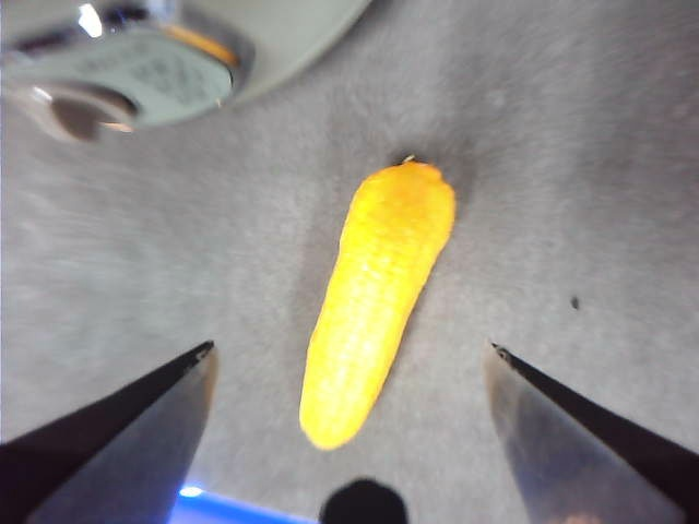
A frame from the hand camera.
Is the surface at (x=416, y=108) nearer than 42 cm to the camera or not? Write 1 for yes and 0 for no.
1

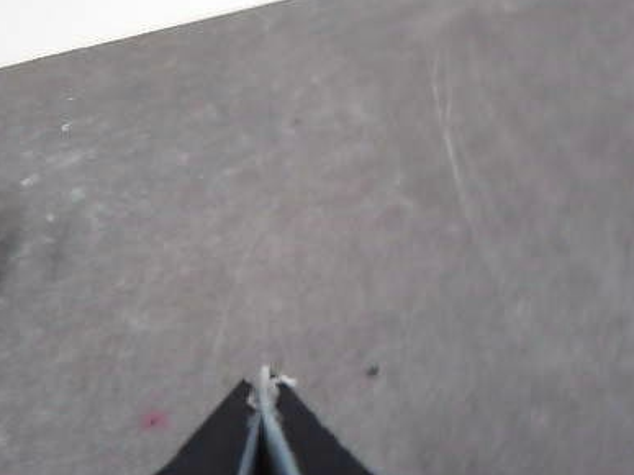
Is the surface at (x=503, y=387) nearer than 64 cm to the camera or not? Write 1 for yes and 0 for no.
1

